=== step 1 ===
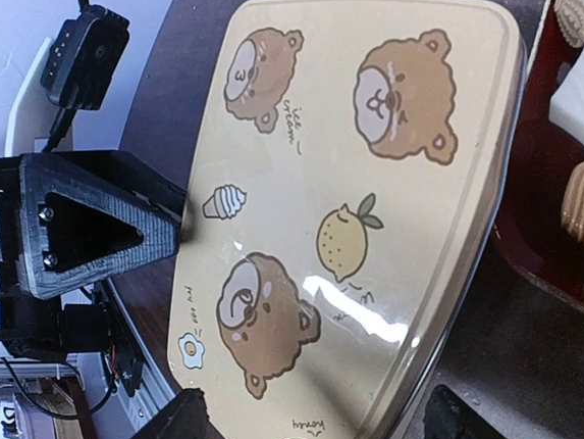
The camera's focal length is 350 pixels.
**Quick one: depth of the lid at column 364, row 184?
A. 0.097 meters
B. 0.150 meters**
A

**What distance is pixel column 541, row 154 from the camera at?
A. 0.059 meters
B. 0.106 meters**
B

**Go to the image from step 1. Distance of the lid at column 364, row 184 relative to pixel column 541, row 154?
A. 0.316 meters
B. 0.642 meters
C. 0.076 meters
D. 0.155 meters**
C

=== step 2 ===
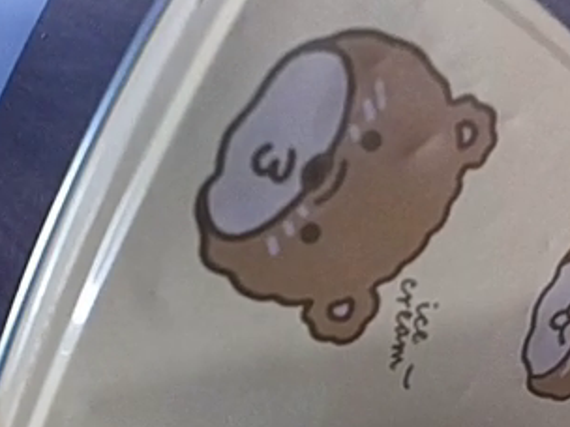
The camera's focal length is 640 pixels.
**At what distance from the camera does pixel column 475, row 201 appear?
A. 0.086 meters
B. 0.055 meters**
A

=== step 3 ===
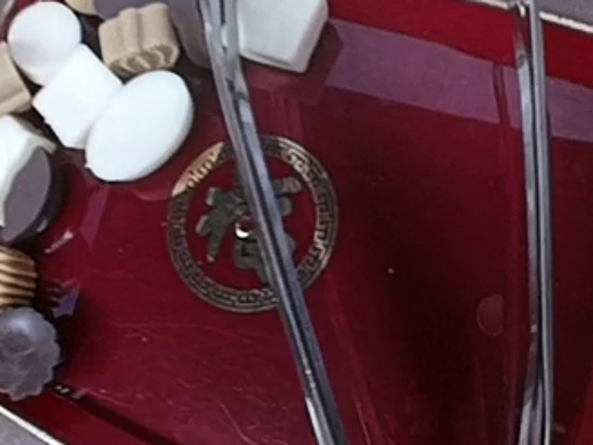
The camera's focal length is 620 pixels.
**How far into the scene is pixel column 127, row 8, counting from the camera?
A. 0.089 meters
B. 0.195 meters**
B

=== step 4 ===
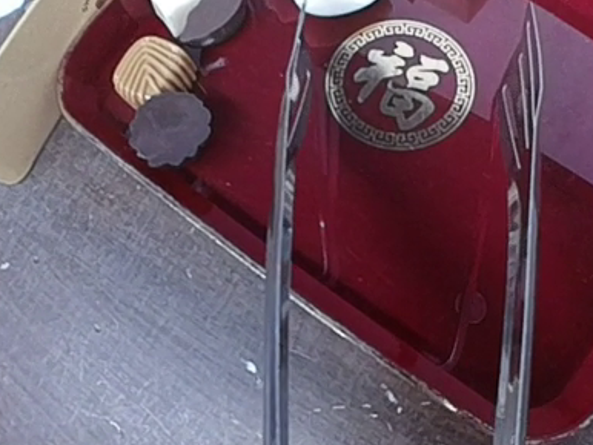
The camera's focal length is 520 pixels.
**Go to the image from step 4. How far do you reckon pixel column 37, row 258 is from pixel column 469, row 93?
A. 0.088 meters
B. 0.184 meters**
B

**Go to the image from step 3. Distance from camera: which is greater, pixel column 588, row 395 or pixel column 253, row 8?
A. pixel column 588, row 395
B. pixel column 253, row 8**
B

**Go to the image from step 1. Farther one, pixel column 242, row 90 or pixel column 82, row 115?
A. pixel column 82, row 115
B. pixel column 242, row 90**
A

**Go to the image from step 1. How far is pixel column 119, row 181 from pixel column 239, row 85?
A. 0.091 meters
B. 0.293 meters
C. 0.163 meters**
A

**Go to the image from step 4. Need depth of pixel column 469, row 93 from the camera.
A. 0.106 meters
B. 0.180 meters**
B

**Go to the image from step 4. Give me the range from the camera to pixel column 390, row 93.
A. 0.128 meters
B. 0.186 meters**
B

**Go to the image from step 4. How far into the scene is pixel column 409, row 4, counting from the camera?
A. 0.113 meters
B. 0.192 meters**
B

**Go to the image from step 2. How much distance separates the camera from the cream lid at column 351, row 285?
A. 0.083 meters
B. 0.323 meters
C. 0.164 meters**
A

